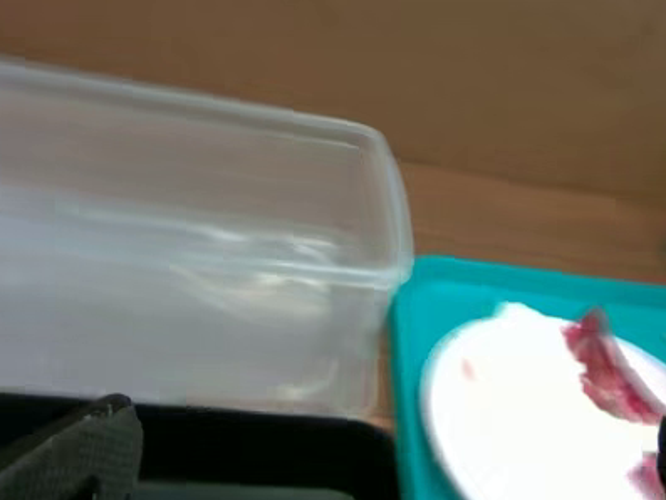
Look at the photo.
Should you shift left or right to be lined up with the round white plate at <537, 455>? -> right
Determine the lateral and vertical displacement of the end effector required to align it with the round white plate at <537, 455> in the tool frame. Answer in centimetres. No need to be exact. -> right: 7 cm; down: 17 cm
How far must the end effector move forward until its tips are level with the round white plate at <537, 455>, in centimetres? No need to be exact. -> 14 cm
